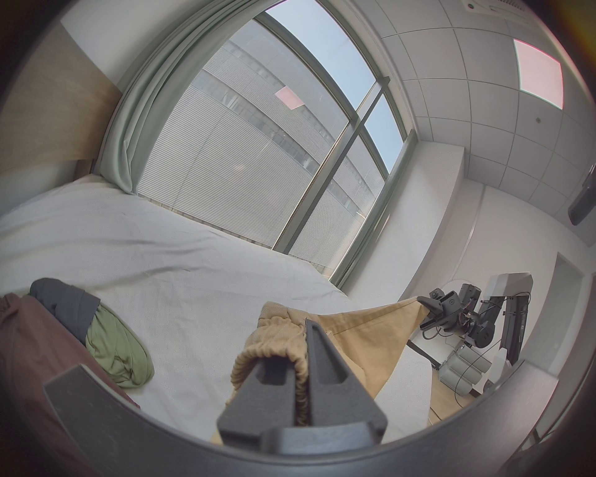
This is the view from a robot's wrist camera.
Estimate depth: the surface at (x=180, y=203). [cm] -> approx. 97.4 cm
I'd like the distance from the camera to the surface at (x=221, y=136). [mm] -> approx. 959 mm
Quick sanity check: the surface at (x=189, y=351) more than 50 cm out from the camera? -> no
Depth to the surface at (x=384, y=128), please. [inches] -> approx. 69.3 in
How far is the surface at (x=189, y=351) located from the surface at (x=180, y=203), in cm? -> approx. 106.2 cm
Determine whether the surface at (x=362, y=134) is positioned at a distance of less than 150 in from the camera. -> yes
